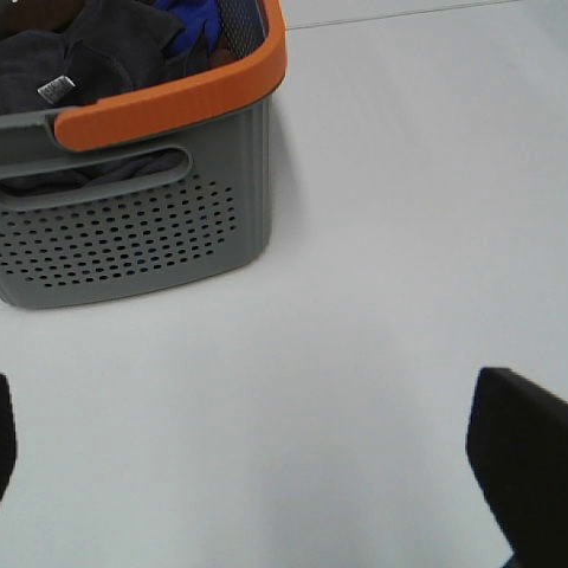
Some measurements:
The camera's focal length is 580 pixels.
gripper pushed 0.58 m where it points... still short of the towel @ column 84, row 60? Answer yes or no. No
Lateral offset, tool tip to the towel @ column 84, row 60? Roughly 0.127 m left for the towel @ column 84, row 60.
